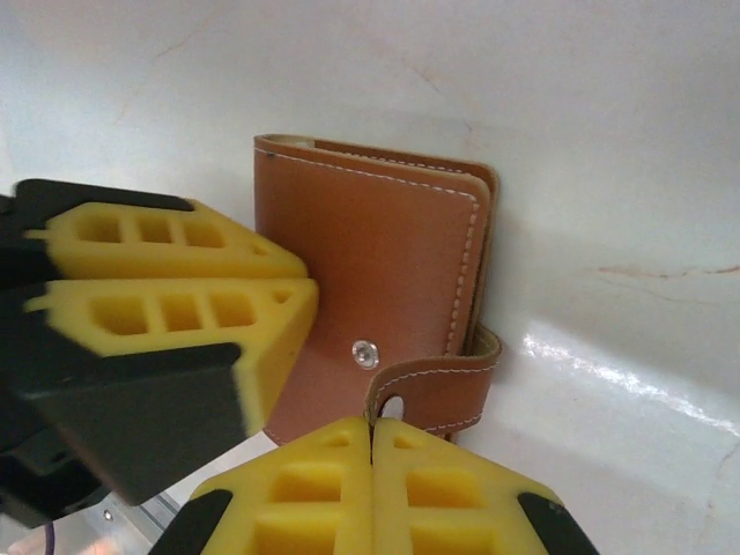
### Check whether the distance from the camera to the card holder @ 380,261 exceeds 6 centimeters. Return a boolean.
true

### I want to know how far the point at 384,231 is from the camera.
11.1 centimeters

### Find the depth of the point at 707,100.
8.4 centimeters

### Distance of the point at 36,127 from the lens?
24.5 centimeters

